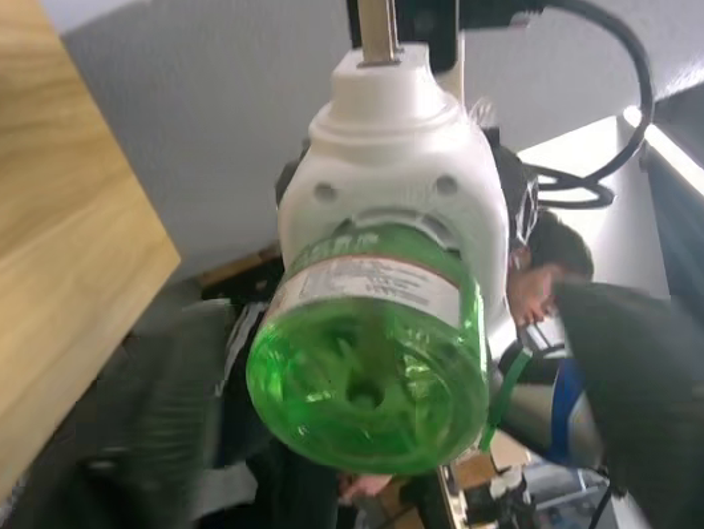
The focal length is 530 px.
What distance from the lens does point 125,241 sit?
54.7 centimetres

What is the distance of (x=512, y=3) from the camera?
20.4 centimetres

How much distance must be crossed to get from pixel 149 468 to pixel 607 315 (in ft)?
0.259

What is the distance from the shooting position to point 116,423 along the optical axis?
0.073m

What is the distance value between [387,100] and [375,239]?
0.091 ft

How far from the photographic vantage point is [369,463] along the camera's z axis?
0.345 ft

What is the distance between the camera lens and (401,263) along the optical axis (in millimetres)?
99

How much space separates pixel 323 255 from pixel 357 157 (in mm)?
22

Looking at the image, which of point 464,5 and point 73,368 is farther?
point 73,368

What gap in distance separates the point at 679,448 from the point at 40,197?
0.495m

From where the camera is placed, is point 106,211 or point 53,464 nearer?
point 53,464

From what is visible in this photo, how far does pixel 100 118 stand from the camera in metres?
0.582

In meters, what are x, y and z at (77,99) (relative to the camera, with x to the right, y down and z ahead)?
(-0.291, -0.175, 0.552)

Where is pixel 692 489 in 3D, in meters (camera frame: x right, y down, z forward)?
(0.045, 0.030, 0.068)

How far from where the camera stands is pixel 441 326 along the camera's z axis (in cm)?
9.0

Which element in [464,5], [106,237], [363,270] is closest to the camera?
[363,270]

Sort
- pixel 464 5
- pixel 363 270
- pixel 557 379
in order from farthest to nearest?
pixel 557 379 > pixel 464 5 > pixel 363 270

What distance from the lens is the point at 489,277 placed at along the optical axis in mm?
126

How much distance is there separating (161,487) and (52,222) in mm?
450

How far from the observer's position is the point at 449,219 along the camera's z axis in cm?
11.8

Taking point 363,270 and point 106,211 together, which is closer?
point 363,270

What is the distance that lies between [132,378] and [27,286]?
37.5cm

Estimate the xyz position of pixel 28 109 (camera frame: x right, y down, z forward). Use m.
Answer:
(-0.292, -0.140, 0.469)
